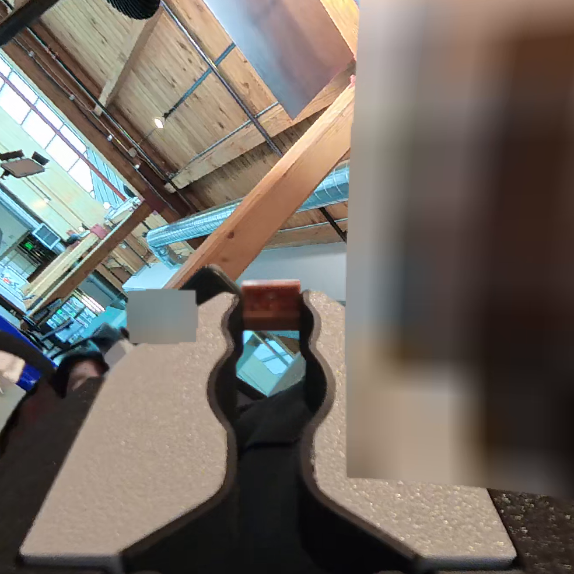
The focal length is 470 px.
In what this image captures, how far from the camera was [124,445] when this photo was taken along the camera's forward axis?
0.075 m

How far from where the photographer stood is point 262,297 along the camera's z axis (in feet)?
0.423

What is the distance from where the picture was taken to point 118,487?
6.7 cm

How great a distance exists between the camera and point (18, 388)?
634mm

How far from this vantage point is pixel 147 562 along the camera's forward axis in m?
0.059

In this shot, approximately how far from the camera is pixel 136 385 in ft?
0.291

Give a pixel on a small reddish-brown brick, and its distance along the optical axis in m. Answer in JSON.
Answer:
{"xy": [270, 303], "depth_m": 0.129}
